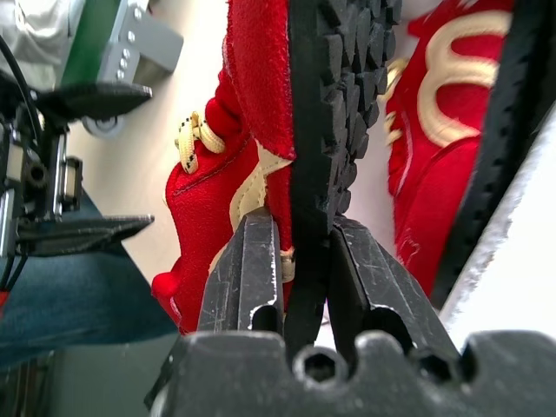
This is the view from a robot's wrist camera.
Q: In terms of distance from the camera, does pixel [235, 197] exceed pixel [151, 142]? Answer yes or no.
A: no
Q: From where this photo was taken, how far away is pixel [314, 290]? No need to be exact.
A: approximately 0.09 metres
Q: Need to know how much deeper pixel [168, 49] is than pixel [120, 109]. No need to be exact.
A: approximately 0.09 metres
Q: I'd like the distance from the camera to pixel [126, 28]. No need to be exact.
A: approximately 0.32 metres
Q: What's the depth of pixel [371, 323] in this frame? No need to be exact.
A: approximately 0.06 metres
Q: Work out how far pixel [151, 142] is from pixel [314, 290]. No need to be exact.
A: approximately 0.33 metres
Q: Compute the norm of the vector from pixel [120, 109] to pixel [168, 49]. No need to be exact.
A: approximately 0.13 metres
